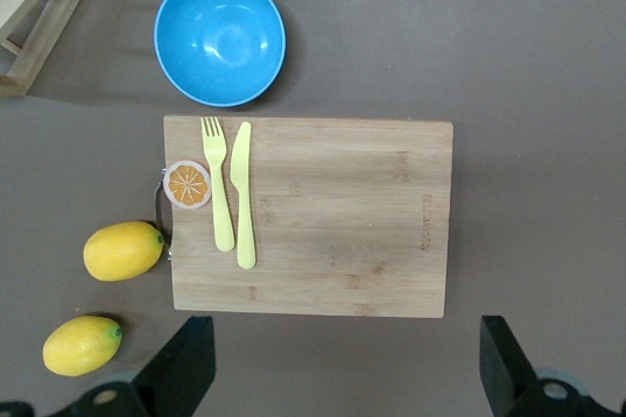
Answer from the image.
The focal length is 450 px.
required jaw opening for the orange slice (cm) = 5
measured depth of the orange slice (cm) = 52
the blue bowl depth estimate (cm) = 50
